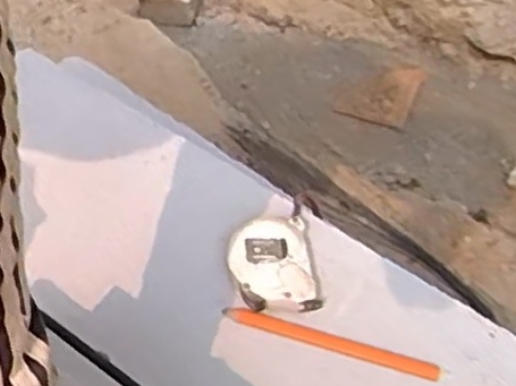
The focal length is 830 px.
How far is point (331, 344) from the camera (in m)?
0.630
